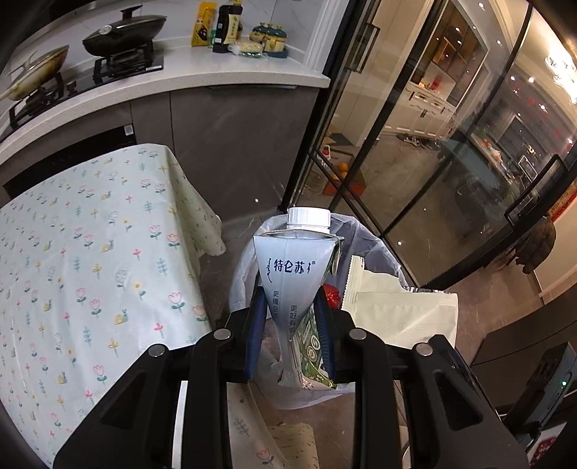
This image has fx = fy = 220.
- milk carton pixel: (292, 274)
